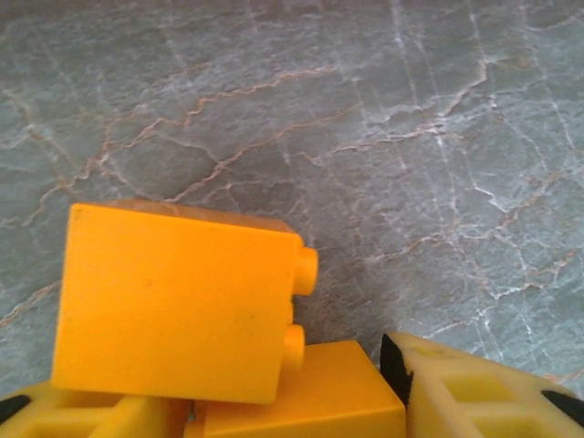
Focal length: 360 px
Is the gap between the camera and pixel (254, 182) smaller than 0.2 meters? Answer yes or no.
Yes.
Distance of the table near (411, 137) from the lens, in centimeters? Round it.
10 centimeters.
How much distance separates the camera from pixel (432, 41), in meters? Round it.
0.09 meters.
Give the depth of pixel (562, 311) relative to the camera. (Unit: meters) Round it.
0.11 meters.
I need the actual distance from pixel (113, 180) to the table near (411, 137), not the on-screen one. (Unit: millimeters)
78 millimeters.
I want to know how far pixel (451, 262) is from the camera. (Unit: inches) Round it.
4 inches.
